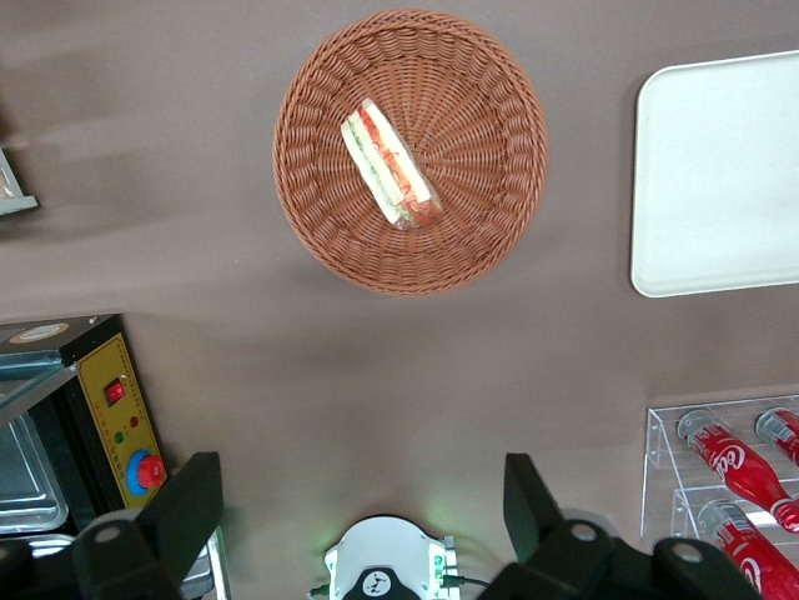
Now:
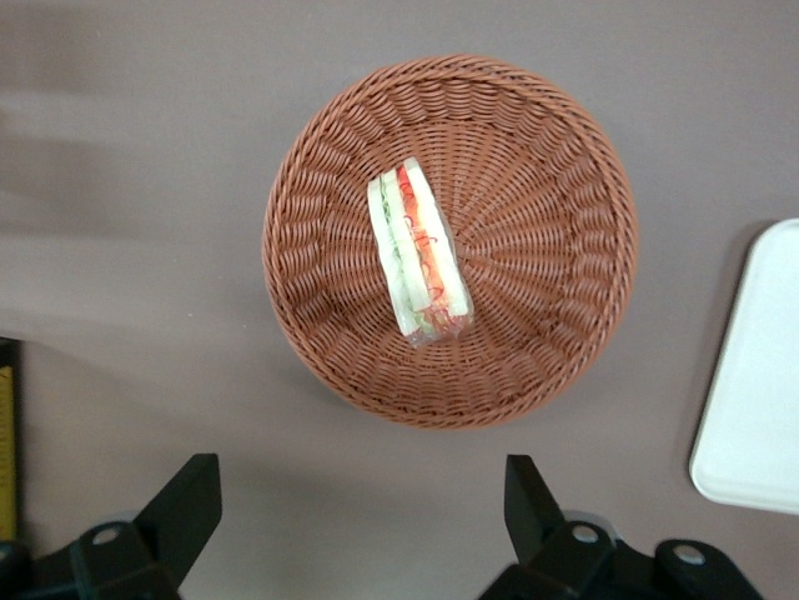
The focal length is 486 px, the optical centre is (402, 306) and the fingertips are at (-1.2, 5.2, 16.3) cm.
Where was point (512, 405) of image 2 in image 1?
[485, 261]
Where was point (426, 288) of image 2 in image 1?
[398, 188]
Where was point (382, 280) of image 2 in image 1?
[369, 196]
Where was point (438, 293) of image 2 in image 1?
[408, 189]
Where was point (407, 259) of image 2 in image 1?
[381, 172]
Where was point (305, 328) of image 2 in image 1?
[323, 244]
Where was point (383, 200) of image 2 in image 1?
[354, 135]
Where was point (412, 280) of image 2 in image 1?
[388, 185]
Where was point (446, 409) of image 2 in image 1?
[439, 277]
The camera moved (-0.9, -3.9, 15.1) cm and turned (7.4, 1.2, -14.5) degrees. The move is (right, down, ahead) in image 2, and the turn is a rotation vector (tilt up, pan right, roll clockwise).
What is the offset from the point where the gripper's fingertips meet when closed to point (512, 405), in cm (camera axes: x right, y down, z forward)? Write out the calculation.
Same point in image 1: (485, 261)
Lens distortion: small
Without the rotation = (485, 261) rotated by (-7.4, -1.2, 14.5) degrees = (475, 344)
Shift in y = 344 - 405 = -61 px
Pixels from centre = 344 - 306 = 38 px
Depth = (focal length * move down - pixels from centre * move ahead) / shift = (486 * (-3.9) - 38 * 15.1) / (-61) = (-1895.4 - 573.8) / (-61) = -2469.2 / (-61) = 40.5 cm
Right of the camera = (x - centre x) * depth / focal length = (512 - 402) * 40.5 / 486 = 9.2 cm
Down from the camera = (y - centre y) * depth / focal length = (405 - 306) * 40.5 / 486 = 8.2 cm
From the fingertips = (right, down, depth) - fingertips = (9.2, 8.2, 40.5) - (-1.2, 5.2, 16.3) = (10.4, 3.0, 24.2) cm
If I closed now, would that point be between the fingertips? no
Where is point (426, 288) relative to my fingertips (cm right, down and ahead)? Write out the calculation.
Same point in image 1: (398, 188)
Lens distortion: small
Without the rotation = (398, 188) rotated by (-7.4, -1.2, 14.5) degrees = (409, 254)
Shift in y = 254 - 288 = -34 px
Pixels from centre = 254 - 306 = -52 px
Depth = (focal length * move down - pixels from centre * move ahead) / shift = (486 * (-3.9) - (-52) * 15.1) / (-34) = (-1895.4 - (-785.2)) / (-34) = -1110.2 / (-34) = 32.7 cm
Right of the camera = (x - centre x) * depth / focal length = (426 - 402) * 32.7 / 486 = 1.6 cm
Down from the camera = (y - centre y) * depth / focal length = (288 - 306) * 32.7 / 486 = -1.2 cm
From the fingertips = (right, down, depth) - fingertips = (1.6, -1.2, 32.7) - (-1.2, 5.2, 16.3) = (2.8, -6.4, 16.4) cm
If I closed now, would that point be between the fingertips? no
